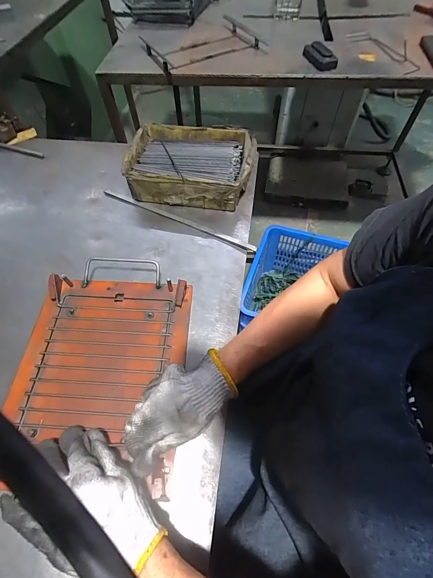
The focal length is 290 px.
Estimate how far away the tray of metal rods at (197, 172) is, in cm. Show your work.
Edges: (123, 158), (251, 172)
Physical size ≈ 27.9 cm
Size in pixels = √((251 − 123)² + (172 − 158)²) = 129 px
Depth = focal length × physical size / size in pixels = 290 × 27.9 / 129 = 62.7 cm
